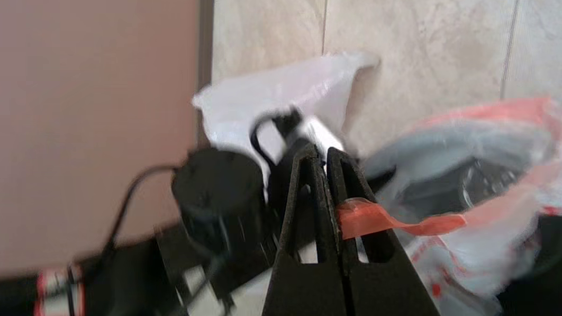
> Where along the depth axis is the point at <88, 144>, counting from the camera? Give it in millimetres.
Depth: 634 millimetres.
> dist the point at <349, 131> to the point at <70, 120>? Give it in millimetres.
My estimate is 489 millimetres.
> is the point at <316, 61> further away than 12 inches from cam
Yes
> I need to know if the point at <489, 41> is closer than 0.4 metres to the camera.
No
